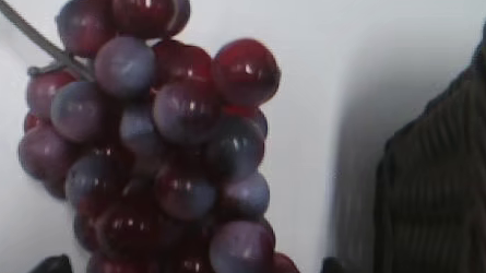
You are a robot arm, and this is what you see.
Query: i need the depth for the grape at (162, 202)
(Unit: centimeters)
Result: 15
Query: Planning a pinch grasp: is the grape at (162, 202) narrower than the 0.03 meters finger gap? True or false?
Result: true
